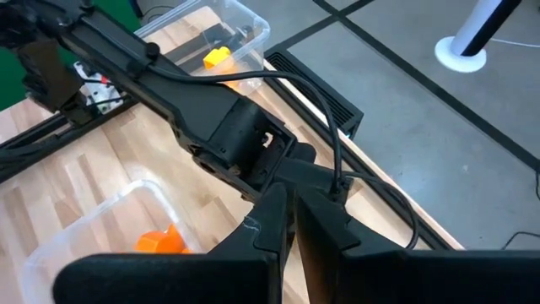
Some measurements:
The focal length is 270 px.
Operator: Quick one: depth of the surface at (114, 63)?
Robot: 22.9 centimetres
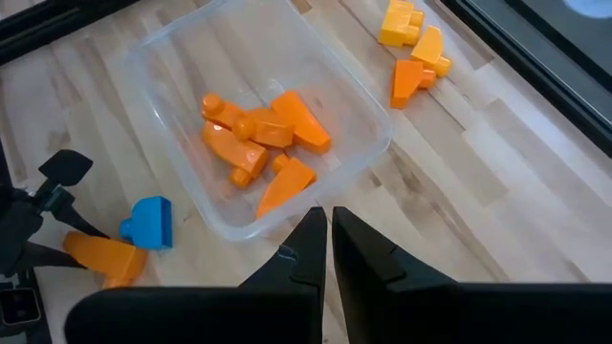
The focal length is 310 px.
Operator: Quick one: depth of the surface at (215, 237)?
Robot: 40.4 centimetres
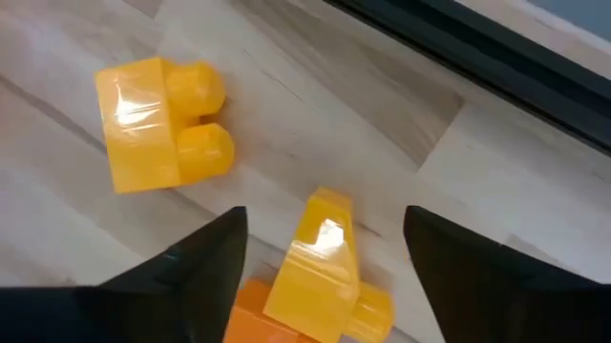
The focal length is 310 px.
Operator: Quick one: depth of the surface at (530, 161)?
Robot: 14.7 centimetres
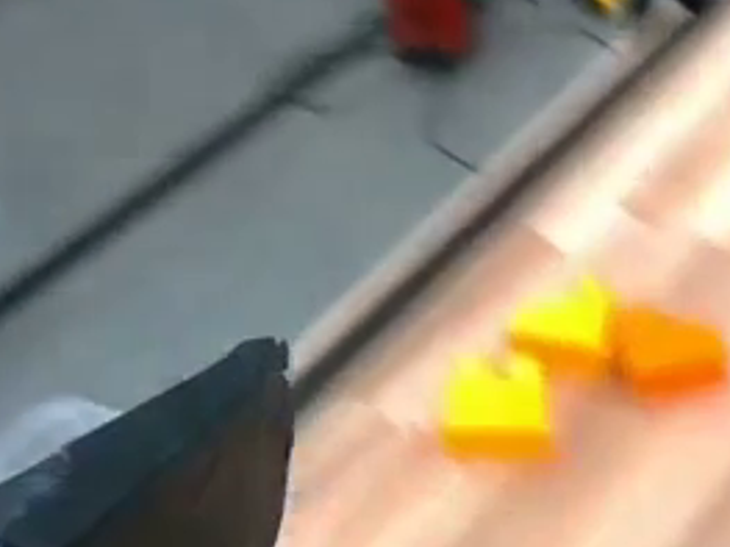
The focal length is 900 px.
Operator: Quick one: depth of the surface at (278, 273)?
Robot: 175.7 centimetres
